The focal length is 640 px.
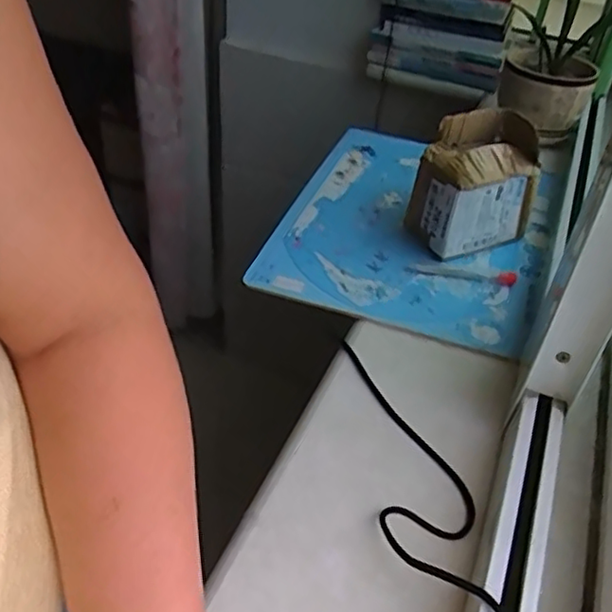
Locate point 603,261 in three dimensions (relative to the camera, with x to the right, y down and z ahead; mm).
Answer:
(196, -30, 423)

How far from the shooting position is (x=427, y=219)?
663 mm

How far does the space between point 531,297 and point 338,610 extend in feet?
1.25

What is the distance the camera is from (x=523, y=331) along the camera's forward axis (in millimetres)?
610

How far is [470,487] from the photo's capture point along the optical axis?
459 mm

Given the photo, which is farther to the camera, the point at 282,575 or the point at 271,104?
the point at 271,104

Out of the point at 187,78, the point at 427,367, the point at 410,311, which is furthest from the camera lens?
the point at 187,78

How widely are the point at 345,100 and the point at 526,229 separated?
55.6cm

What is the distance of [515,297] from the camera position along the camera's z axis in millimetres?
637

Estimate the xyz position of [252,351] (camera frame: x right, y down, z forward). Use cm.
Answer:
(-12.8, 10.8, 153.6)

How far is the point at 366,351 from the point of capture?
557 millimetres

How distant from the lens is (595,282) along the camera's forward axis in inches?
17.02

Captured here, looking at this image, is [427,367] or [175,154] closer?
[427,367]

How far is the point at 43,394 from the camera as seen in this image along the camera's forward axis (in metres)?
0.33

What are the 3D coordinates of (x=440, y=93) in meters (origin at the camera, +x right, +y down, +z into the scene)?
(0.223, -0.353, 1.066)

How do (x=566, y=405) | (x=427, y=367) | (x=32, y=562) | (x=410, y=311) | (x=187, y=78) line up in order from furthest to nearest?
(x=187, y=78)
(x=410, y=311)
(x=427, y=367)
(x=566, y=405)
(x=32, y=562)

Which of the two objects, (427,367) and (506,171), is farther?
(506,171)

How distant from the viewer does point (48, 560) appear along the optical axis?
309 millimetres

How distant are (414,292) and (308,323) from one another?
2.969 feet

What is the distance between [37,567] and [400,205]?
1.811 ft

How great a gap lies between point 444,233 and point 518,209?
0.10 metres

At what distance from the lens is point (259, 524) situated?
42.7 cm

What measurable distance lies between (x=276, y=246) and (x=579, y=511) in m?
0.37
